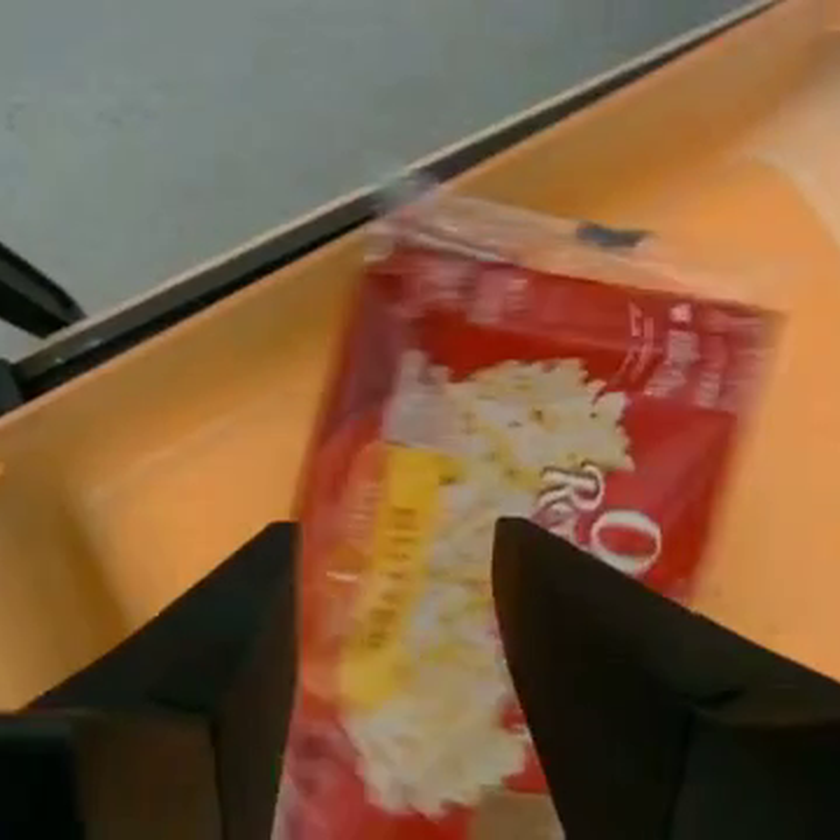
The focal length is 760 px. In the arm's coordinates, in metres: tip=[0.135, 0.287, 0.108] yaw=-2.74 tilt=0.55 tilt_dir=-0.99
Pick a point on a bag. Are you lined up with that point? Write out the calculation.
Bag: pixel (479, 444)
Where the gripper would land: (409, 563)
Gap right in the picture ≈ 0.016 m
Gap up in the picture ≈ 0.025 m
Picture right, in the arm's axes = (cos(yaw), sin(yaw)) = (cos(-2.74), sin(-2.74)) = (-0.920, -0.391)
Picture up, in the arm's axes = (-sin(yaw), cos(yaw)) = (0.391, -0.920)
Move = gap right × picture right + gap up × picture up = 0.016 × (-0.920, -0.391) + 0.025 × (0.391, -0.920) = (-0.005, -0.029) m
New position = tip + move = (0.135, 0.287) + (-0.005, -0.029) = (0.130, 0.258) m
Distance to move = √((-0.005)² + (-0.029)²) = 0.029 m
Lined up (within 0.02 m)? 0.029 ≥ 0.02, so no
